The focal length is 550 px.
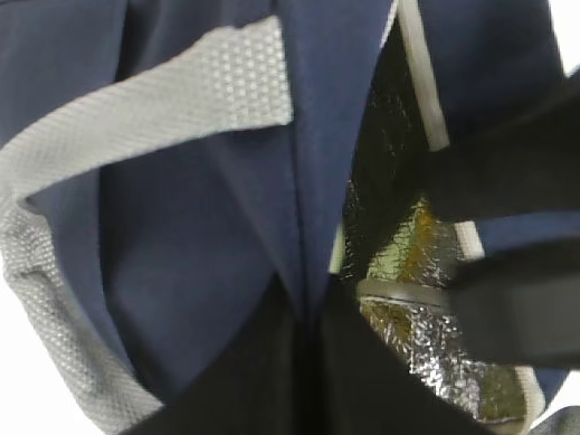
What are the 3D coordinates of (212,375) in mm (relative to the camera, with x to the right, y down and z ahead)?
(-11, 22, 78)

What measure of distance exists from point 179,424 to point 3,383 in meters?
0.277

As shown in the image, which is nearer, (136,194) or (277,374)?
(277,374)

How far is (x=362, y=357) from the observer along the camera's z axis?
8.4cm

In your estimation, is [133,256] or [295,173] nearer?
[295,173]

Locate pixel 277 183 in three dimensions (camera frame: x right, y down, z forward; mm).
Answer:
(-2, -7, 110)

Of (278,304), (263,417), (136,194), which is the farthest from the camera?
(136,194)

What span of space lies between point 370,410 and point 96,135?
7.9cm

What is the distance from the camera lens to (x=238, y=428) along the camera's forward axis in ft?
0.210

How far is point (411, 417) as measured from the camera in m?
0.068

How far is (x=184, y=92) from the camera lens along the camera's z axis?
10.6cm

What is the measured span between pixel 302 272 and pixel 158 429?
0.168 feet

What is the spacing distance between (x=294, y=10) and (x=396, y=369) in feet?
0.217

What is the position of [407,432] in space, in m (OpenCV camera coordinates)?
(0.013, 0.024, 0.064)

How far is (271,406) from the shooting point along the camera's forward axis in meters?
0.070

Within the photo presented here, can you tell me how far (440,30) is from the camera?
196 millimetres

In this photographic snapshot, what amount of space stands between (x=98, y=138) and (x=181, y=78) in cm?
2.4

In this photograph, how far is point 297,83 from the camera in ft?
0.339

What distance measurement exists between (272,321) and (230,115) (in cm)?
4.0

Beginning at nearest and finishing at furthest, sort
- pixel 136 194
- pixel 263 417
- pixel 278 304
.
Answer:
pixel 263 417 < pixel 278 304 < pixel 136 194

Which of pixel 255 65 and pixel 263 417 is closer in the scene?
pixel 263 417

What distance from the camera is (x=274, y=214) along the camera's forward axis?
4.35 inches

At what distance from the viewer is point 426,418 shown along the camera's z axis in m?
0.068
